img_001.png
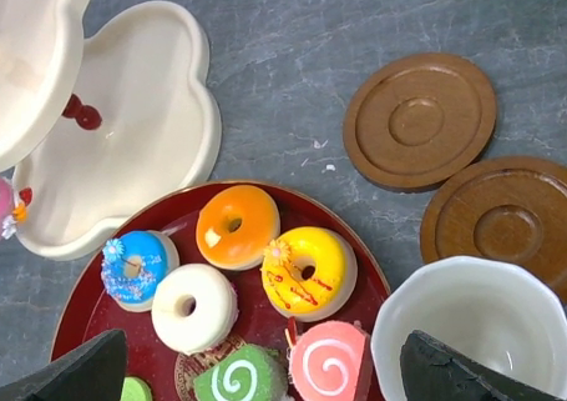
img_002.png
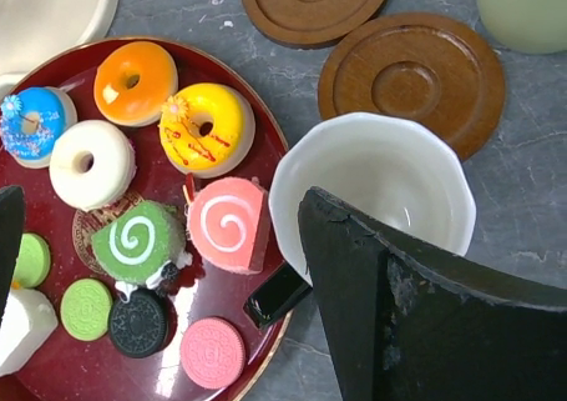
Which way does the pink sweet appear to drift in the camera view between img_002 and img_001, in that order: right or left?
Right.
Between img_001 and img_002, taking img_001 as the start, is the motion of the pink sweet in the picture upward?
Yes.
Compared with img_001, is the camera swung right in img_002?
Yes.
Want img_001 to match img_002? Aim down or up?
Down.
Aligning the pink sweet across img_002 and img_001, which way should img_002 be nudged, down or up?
Down.
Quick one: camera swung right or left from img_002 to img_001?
Left.
